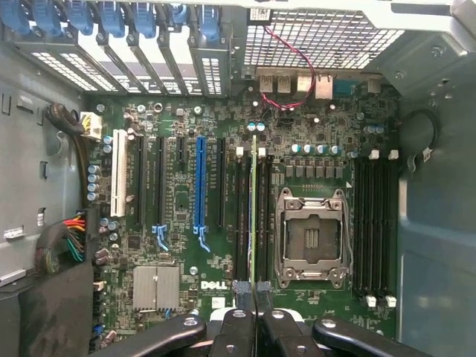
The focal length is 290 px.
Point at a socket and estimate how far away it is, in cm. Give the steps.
Pixel: (312, 236)
Edge pixels: (311, 197), (311, 280)
Apparent size = 280 − 197 = 83 px
Real size ≈ 8.4 cm
Depth = focal length × real size / apparent size = 290 × 8.4 / 83 = 29.3 cm
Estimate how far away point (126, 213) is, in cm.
29.8
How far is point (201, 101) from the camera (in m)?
0.304
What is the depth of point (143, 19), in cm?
18.0
